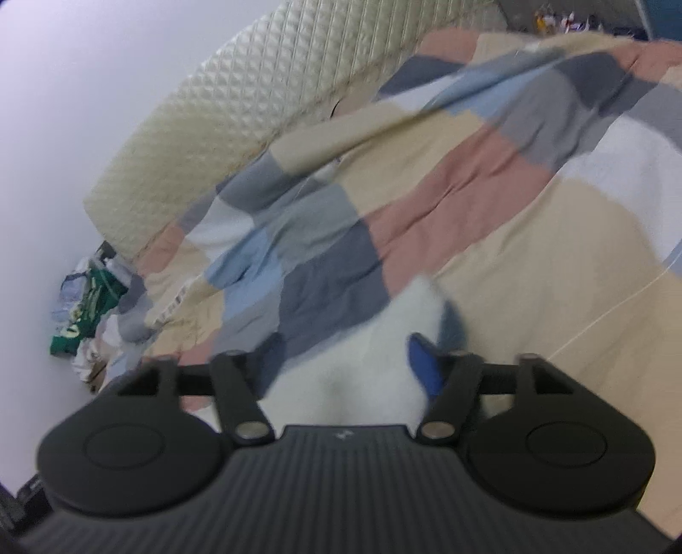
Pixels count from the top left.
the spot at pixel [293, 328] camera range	39.3 centimetres
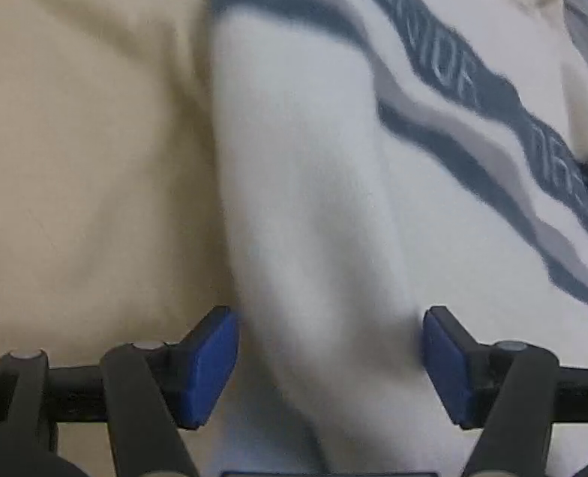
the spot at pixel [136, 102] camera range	21.4 centimetres
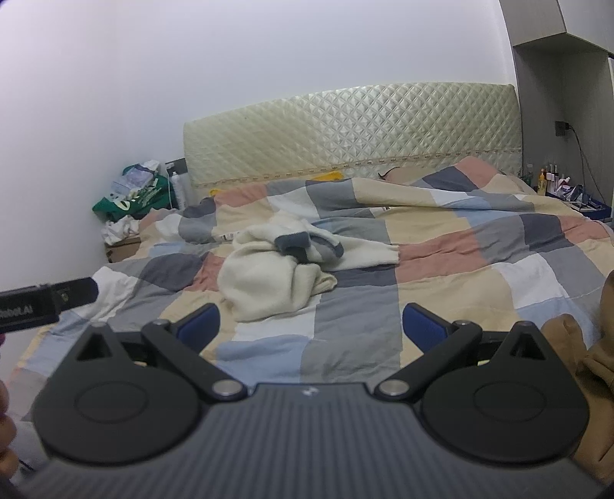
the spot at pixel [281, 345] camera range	46.8 centimetres
